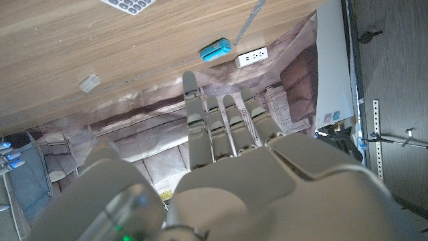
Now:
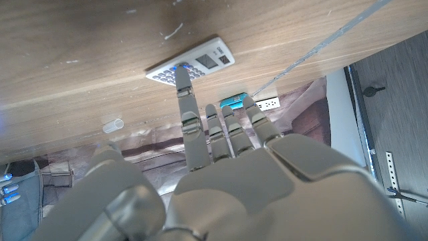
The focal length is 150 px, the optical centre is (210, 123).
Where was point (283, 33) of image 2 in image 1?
out of view
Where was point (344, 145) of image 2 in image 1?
[333, 96]
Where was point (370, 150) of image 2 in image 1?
[359, 99]
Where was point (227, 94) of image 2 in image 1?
[204, 40]
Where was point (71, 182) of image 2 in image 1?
[70, 150]
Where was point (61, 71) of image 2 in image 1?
out of view
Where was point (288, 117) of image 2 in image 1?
[277, 69]
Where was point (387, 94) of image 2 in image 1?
[383, 39]
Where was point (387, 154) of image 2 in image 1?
[374, 102]
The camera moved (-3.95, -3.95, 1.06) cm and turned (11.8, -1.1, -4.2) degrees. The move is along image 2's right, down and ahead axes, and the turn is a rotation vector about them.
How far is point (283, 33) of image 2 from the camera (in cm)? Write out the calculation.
In image 1: out of view, so can't triangulate
Depth by eye ~ 15.1 cm
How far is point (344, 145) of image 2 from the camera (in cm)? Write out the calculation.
In image 1: (333, 96)
Lens distortion: small
Without the rotation = (333, 96) rotated by (-11.8, 1.1, 4.2) degrees = (337, 136)
Disparity in y = 136 - 145 = -9 px, too small to triangulate
Depth by eye ~ 152.6 cm
